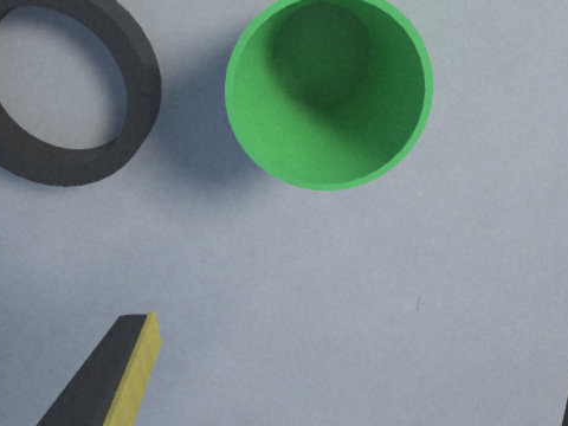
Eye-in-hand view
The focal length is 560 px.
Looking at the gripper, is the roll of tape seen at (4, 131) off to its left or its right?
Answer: left
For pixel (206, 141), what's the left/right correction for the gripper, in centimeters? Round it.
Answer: 7 centimeters left
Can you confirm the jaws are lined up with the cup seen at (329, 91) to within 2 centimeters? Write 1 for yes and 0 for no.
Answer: 1
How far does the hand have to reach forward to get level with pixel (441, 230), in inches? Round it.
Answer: 7 inches
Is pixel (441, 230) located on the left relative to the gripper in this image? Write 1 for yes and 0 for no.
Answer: 0
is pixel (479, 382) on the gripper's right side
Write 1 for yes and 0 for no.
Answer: 1
